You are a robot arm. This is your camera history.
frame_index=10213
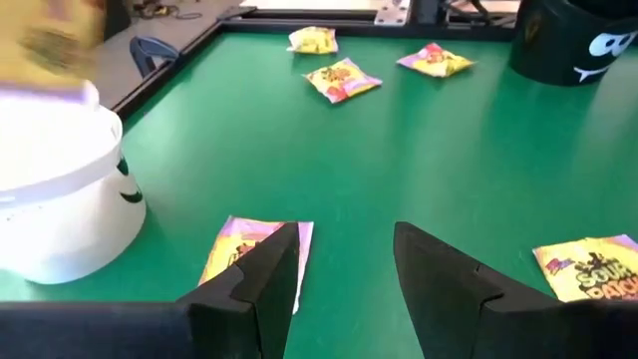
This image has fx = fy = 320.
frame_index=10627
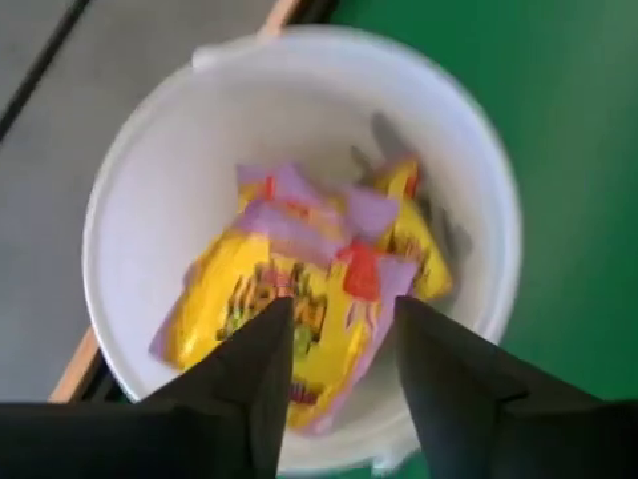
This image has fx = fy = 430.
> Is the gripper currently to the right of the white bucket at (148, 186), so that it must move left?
Yes
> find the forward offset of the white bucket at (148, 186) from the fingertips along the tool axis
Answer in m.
0.065
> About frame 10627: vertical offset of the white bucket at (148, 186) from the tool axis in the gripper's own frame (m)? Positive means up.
0.020
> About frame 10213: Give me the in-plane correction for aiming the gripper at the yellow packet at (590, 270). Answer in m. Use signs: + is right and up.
(0.178, -0.078)
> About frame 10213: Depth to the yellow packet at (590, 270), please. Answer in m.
0.224
